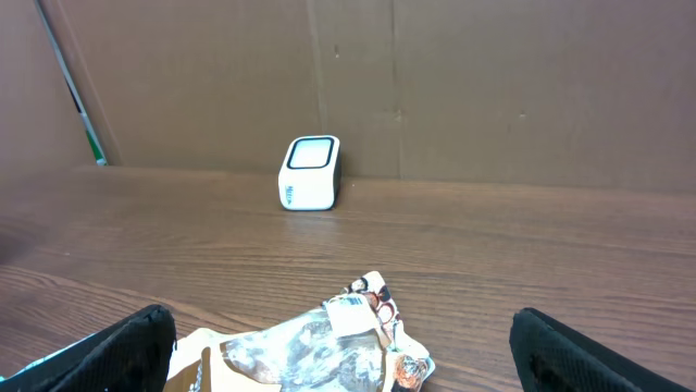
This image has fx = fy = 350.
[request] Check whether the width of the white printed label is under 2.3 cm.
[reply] no
